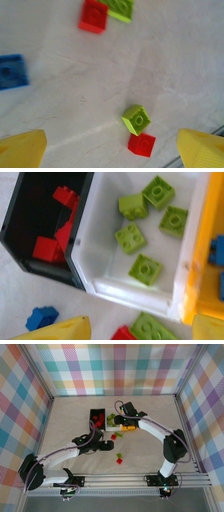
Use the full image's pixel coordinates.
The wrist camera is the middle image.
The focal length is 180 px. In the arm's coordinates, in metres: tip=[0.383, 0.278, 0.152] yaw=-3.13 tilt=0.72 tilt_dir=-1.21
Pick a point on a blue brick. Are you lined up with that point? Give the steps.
Blue brick: pixel (41, 317)
Going straight down, the gripper lands at: (167, 310)
Gap right in the picture ≈ -0.179 m
Gap up in the picture ≈ -0.014 m
Picture right, in the arm's axes = (cos(yaw), sin(yaw)) = (cos(-3.13), sin(-3.13)) = (-1.000, -0.012)
Picture up, in the arm's axes = (-sin(yaw), cos(yaw)) = (0.012, -1.000)
Move = gap right * picture right + gap up * picture up = -0.179 * (-1.000, -0.012) + (-0.014) * (0.012, -1.000) = (0.179, 0.016) m
Target = tip + move = (0.383, 0.278) + (0.179, 0.016) = (0.562, 0.294) m
Length of the move = sqrt(0.179^2 + 0.016^2) = 0.180 m
Lined up (within 0.02 m)? 0.180 >= 0.02, so no
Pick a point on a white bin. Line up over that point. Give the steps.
White bin: pixel (130, 289)
Going straight down, the gripper lands at: (167, 310)
Gap right in the picture ≈ -0.040 m
Gap up in the picture ≈ 0.022 m
Picture right, in the arm's axes = (cos(yaw), sin(yaw)) = (cos(-3.13), sin(-3.13)) = (-1.000, -0.012)
Picture up, in the arm's axes = (-sin(yaw), cos(yaw)) = (0.012, -1.000)
Move = gap right * picture right + gap up * picture up = -0.040 * (-1.000, -0.012) + 0.022 * (0.012, -1.000) = (0.040, -0.022) m
Target = tip + move = (0.383, 0.278) + (0.040, -0.022) = (0.423, 0.256) m
Length of the move = sqrt(0.040^2 + (-0.022)^2) = 0.046 m
Lined up before moving (within 0.02 m)? 0.046 >= 0.02, so no
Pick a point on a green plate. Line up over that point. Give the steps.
Green plate: pixel (157, 337)
Going straight down, the gripper lands at: (167, 310)
Gap right in the picture ≈ -0.018 m
Gap up in the picture ≈ -0.035 m
Picture right, in the arm's axes = (cos(yaw), sin(yaw)) = (cos(-3.13), sin(-3.13)) = (-1.000, -0.012)
Picture up, in the arm's axes = (-sin(yaw), cos(yaw)) = (0.012, -1.000)
Move = gap right * picture right + gap up * picture up = -0.018 * (-1.000, -0.012) + (-0.035) * (0.012, -1.000) = (0.018, 0.035) m
Target = tip + move = (0.383, 0.278) + (0.018, 0.035) = (0.401, 0.313) m
Length of the move = sqrt(0.018^2 + 0.035^2) = 0.039 m
Lined up before moving (within 0.02 m)? 0.039 >= 0.02, so no
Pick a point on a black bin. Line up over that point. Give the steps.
Black bin: pixel (40, 204)
Going straight down, the gripper lands at: (167, 310)
Gap right in the picture ≈ -0.183 m
Gap up in the picture ≈ 0.151 m
Picture right, in the arm's axes = (cos(yaw), sin(yaw)) = (cos(-3.13), sin(-3.13)) = (-1.000, -0.012)
Picture up, in the arm's axes = (-sin(yaw), cos(yaw)) = (0.012, -1.000)
Move = gap right * picture right + gap up * picture up = -0.183 * (-1.000, -0.012) + 0.151 * (0.012, -1.000) = (0.185, -0.149) m
Target = tip + move = (0.383, 0.278) + (0.185, -0.149) = (0.568, 0.129) m
Length of the move = sqrt(0.185^2 + (-0.149)^2) = 0.238 m
Lined up before moving (within 0.02 m)? 0.238 >= 0.02, so no
